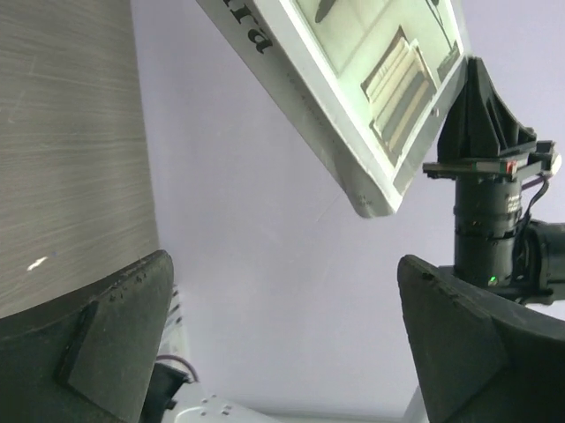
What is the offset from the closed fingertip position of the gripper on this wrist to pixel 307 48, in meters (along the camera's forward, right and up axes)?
(0.045, 0.012, 0.102)

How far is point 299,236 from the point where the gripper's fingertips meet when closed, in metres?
0.575

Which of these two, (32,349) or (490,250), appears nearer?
(32,349)

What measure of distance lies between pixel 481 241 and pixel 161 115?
0.588 m

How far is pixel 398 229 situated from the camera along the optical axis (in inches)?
27.06

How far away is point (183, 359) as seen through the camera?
806 millimetres

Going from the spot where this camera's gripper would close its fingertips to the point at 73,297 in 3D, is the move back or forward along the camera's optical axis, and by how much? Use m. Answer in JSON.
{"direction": "back", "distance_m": 0.052}

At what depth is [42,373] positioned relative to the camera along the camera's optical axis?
7.2 centimetres

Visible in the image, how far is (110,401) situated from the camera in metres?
0.098

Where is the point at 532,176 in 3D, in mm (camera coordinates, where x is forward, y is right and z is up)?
(360, 241, 34)

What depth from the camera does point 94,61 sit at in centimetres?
57.4

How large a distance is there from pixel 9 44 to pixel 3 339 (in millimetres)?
499

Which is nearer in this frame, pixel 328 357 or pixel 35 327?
pixel 35 327

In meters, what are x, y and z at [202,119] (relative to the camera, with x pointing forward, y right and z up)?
(0.706, -0.147, 0.170)

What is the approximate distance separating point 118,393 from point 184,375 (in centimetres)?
44.6

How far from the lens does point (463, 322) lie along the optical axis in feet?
0.301

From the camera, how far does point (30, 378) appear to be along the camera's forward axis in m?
0.068

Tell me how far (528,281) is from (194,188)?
0.567m

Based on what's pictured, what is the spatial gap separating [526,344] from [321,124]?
16.6 cm

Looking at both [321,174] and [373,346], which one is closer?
[321,174]

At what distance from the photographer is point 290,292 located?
2.462 ft

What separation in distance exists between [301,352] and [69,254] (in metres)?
0.475

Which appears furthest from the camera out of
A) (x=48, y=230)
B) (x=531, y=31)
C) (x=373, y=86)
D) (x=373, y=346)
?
(x=373, y=346)

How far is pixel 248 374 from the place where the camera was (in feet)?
2.647

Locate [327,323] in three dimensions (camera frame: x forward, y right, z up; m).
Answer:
(0.750, 0.090, -0.222)

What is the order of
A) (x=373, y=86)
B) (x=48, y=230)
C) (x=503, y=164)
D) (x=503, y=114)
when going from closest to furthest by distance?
(x=373, y=86) → (x=503, y=164) → (x=503, y=114) → (x=48, y=230)

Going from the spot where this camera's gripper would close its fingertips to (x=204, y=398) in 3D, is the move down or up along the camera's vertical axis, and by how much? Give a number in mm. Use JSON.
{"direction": "down", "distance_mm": 215}
